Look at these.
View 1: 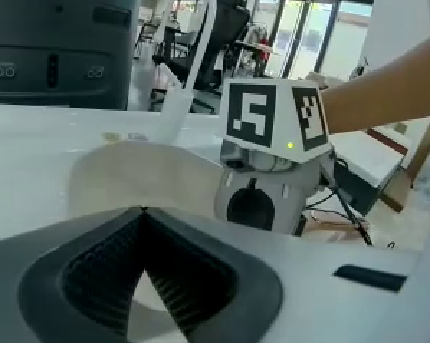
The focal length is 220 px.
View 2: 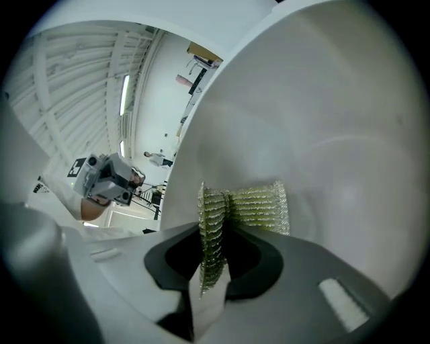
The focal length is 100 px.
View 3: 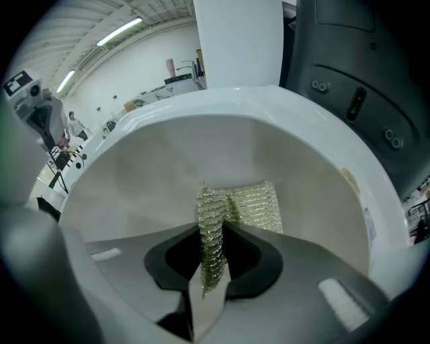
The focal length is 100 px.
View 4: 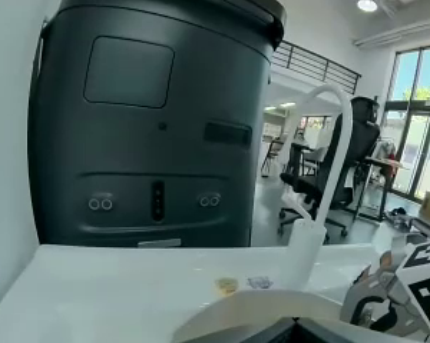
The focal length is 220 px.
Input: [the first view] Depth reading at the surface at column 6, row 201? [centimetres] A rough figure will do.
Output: I'd estimate 20cm.
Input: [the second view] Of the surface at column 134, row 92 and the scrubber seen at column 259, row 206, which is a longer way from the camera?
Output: The surface at column 134, row 92 is the farther one.
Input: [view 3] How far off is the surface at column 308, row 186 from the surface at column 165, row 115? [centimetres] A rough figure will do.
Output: Estimated: 29cm.
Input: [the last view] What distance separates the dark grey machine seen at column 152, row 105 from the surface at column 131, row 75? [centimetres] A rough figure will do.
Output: 7cm
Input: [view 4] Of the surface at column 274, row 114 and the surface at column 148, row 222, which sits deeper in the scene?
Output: The surface at column 274, row 114, by depth.
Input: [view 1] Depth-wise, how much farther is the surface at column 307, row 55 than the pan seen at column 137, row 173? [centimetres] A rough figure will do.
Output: Approximately 430cm.
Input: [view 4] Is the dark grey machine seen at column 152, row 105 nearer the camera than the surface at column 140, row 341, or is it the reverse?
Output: Should be the surface at column 140, row 341.
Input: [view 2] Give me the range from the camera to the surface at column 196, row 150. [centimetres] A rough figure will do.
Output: Looks like 9cm.
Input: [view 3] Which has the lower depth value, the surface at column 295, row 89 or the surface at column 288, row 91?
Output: The surface at column 288, row 91, by the look of it.
